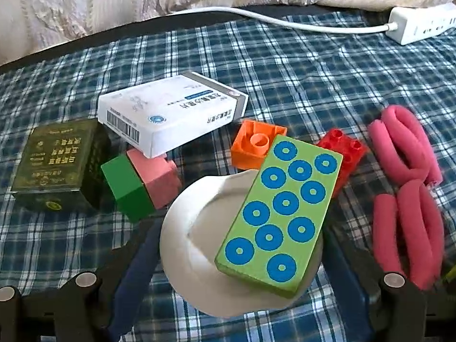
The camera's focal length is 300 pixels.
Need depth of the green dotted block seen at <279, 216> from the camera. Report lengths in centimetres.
10.2
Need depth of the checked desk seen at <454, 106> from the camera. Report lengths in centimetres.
25.2
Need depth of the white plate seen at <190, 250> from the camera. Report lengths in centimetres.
10.9
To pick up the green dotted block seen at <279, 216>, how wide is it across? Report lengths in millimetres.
29
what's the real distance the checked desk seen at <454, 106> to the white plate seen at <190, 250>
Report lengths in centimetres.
29.8
